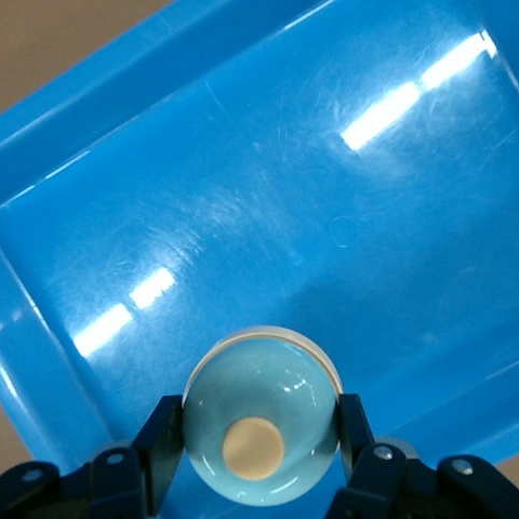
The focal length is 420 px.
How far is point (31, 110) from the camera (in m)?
0.194
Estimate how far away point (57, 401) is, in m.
0.221
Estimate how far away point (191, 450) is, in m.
0.144
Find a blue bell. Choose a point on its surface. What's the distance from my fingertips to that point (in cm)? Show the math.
Where the fingertips would meet: at (259, 413), depth: about 16.4 cm
Blue bell: at (260, 415), depth: about 13.4 cm
Ahead = object depth - fingertip depth = 13.4 - 16.4 = -3.0 cm
Right of the fingertips: about 0.2 cm
Down from the fingertips: about -1.0 cm
Straight-line distance = sqrt(ahead^2 + right^2 + down^2) = sqrt((-3.0)^2 + 0.2^2 + (-1.0)^2) = 3.2 cm
